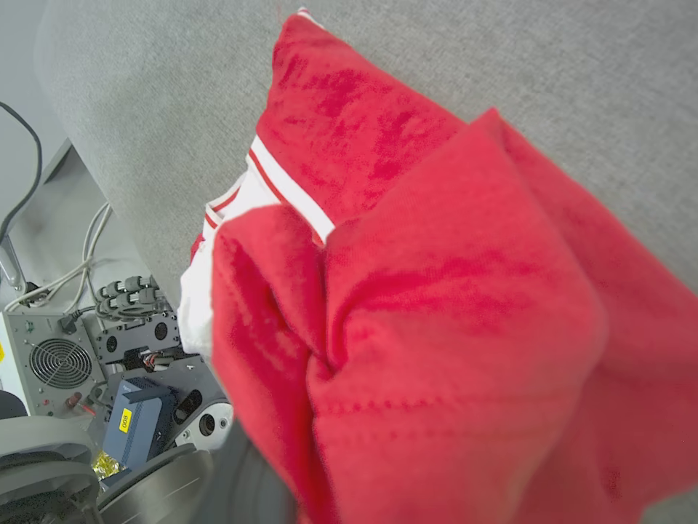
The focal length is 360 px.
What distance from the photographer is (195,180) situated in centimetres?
22.6

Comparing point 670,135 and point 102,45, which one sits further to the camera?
point 102,45

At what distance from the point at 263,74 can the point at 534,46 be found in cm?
14.6

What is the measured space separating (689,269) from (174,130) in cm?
28.2

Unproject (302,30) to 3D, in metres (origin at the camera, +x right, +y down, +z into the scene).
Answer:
(-0.026, -0.128, 0.193)

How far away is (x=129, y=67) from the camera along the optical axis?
0.271 m

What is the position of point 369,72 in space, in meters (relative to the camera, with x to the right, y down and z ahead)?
(0.010, -0.093, 0.174)

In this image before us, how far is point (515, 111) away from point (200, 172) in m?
0.182

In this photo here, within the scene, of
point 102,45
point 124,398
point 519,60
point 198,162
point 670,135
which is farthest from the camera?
point 124,398

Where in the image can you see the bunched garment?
(447,305)

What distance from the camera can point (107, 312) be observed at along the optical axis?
549 mm

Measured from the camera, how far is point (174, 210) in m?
0.234

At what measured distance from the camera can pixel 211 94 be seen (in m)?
0.228

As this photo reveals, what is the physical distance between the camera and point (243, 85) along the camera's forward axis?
0.714 ft

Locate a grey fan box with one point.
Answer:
(57, 360)

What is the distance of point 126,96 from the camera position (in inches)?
10.59

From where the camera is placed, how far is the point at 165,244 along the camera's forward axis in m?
0.236

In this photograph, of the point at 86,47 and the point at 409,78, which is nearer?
the point at 409,78

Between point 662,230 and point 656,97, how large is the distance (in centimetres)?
5.2
